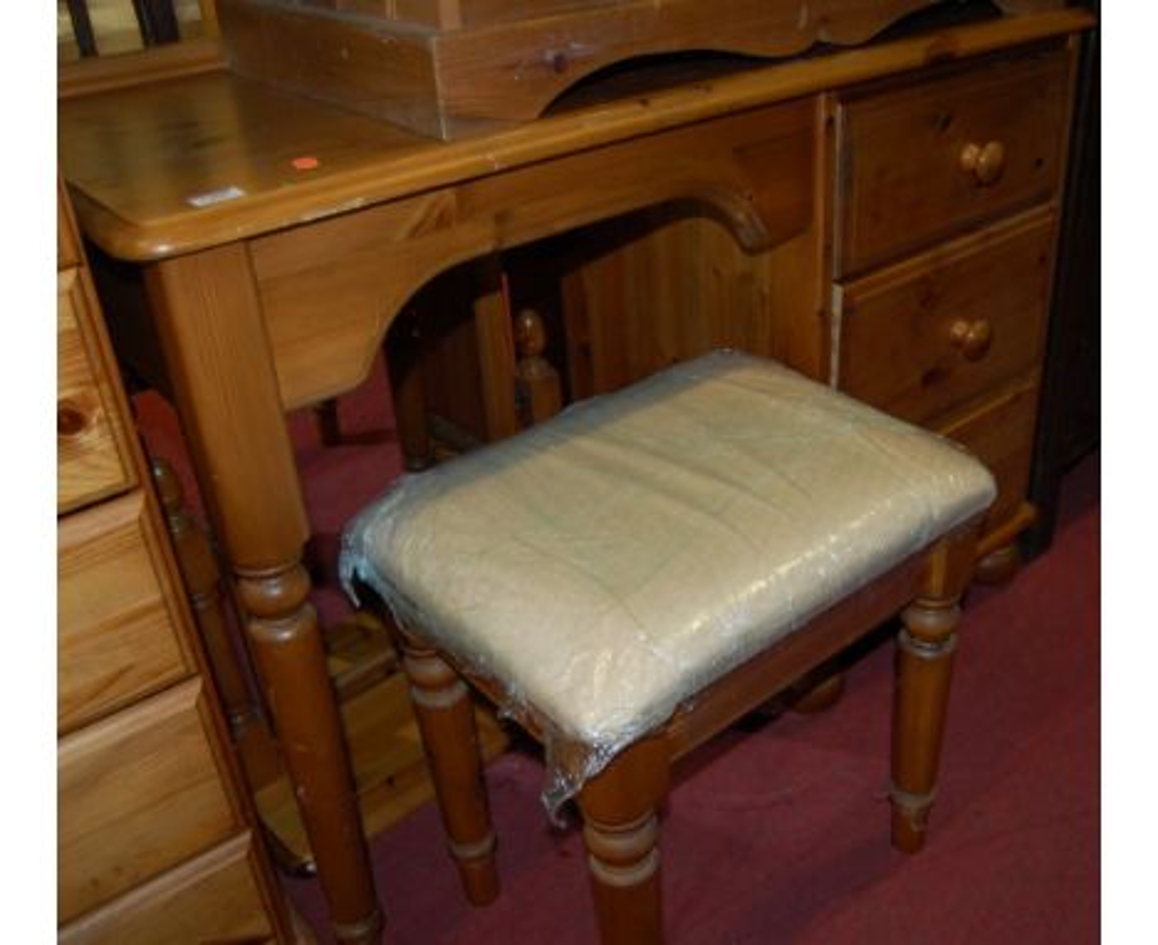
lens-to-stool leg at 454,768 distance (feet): 6
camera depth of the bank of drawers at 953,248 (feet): 6
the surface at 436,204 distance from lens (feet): 5
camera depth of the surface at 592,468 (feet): 5
